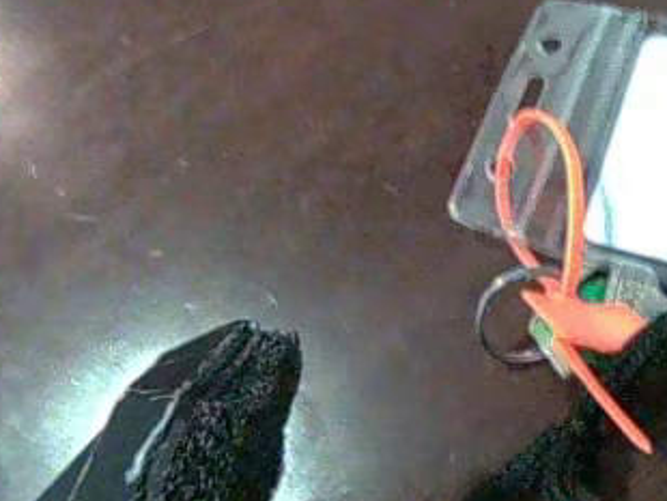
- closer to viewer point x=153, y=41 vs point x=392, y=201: point x=392, y=201
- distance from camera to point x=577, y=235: 6.0 inches
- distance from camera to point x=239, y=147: 7.6 inches
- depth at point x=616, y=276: 6.0 inches
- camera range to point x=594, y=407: 5.5 inches
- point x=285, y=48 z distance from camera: 7.9 inches
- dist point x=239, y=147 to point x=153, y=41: 1.6 inches
